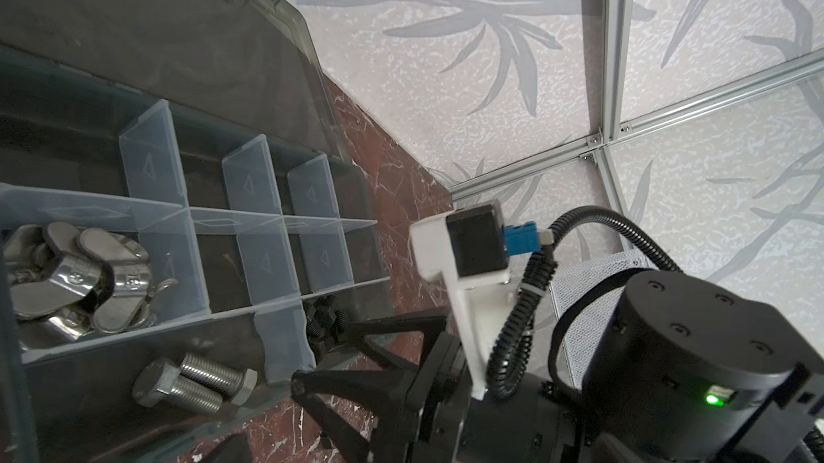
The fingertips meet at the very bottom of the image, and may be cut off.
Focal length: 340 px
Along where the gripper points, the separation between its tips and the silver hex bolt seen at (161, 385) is 3.4 inches.
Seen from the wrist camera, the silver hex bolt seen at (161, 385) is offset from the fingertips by 6.0 inches left.
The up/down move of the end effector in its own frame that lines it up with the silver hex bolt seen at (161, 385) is 2.4 inches down.
